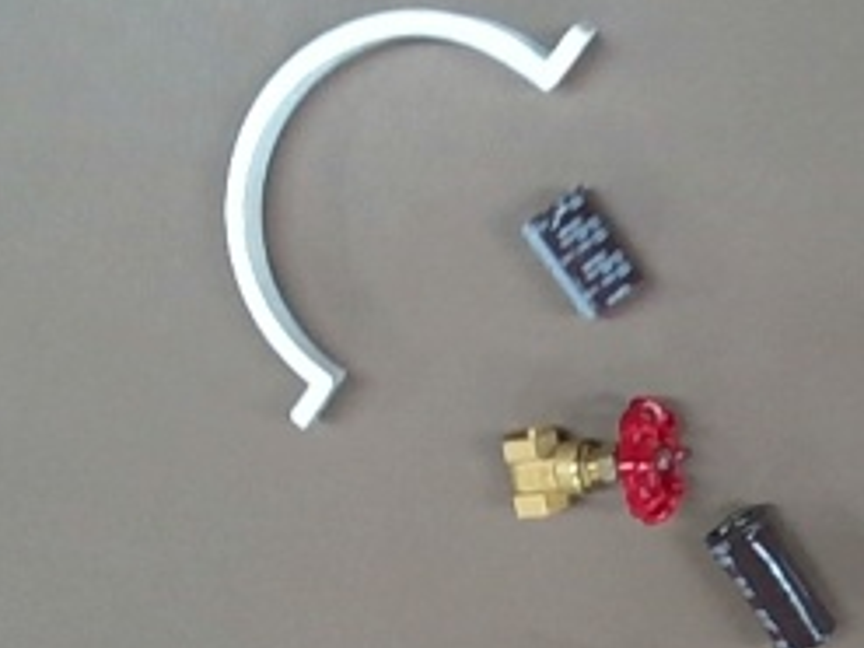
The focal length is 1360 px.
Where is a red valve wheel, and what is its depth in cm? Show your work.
Position in the image: (652, 485)
Edges: (652, 397), (652, 523)
Span in pixels = 523 - 397 = 126 px
True span: about 5.1 cm
Distance from the camera = focal length * true span / span in pixels = 1360 * 5.1 / 126 = 55.0 cm
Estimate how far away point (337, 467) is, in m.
0.60
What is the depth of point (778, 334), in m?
0.57
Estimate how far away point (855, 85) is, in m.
0.54
